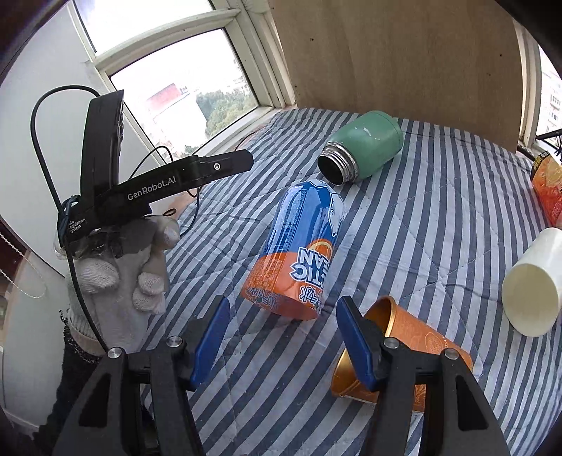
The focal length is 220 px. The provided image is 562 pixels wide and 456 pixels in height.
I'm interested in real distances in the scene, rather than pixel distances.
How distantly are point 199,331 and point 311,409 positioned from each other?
12.4 cm

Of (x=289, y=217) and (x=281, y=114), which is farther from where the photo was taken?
(x=281, y=114)

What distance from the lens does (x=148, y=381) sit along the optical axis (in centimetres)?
5.7

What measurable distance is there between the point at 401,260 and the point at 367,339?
14.2 cm

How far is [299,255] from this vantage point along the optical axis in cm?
15.2

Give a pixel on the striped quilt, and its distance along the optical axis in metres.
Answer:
[422, 210], 0.210 metres

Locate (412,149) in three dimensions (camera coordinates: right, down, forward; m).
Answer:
(0.204, -0.145, 0.273)

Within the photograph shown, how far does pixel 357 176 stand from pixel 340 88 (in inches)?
12.15

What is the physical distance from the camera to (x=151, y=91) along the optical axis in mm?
334

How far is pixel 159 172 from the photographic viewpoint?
108mm

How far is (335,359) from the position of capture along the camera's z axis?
0.506 feet

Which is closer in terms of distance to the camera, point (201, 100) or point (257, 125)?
point (201, 100)

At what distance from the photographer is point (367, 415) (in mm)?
116

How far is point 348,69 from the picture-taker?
341 mm

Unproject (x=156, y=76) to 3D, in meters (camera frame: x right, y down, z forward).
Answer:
(-0.287, -0.380, 0.324)

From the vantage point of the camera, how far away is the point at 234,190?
34.2cm

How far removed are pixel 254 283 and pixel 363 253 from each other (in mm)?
116
